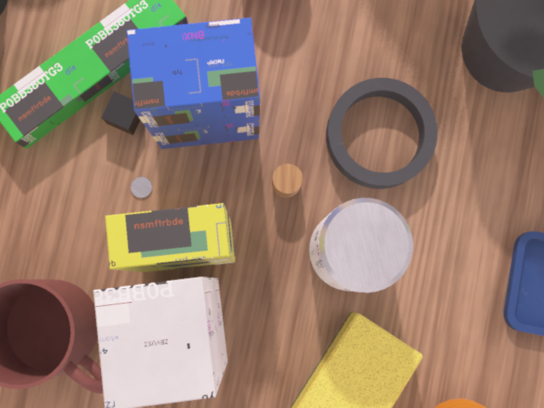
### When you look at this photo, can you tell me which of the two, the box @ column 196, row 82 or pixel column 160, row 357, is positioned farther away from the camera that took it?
The box @ column 196, row 82

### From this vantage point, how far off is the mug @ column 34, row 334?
669 mm

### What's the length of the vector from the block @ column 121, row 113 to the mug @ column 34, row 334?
213 mm

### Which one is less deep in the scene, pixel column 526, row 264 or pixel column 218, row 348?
Pixel column 218, row 348

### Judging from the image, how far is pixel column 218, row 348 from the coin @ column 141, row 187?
192 mm

